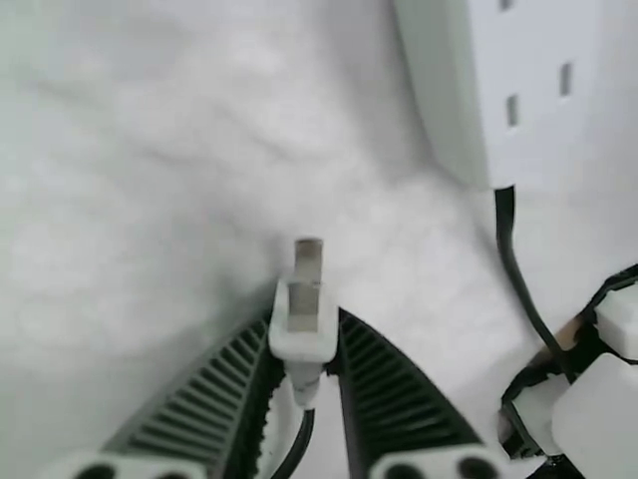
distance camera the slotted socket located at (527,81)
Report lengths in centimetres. I'd estimate 7.8 centimetres.
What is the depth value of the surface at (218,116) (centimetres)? The camera is 8.1 centimetres from the surface at (218,116).
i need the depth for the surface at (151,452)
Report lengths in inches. Somewhere near 3.1 inches.
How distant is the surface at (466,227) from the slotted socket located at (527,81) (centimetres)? Roughly 5.3 centimetres in a straight line.
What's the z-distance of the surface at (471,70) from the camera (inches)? Roughly 2.9 inches from the viewpoint.
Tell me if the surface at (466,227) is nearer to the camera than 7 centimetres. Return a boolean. false
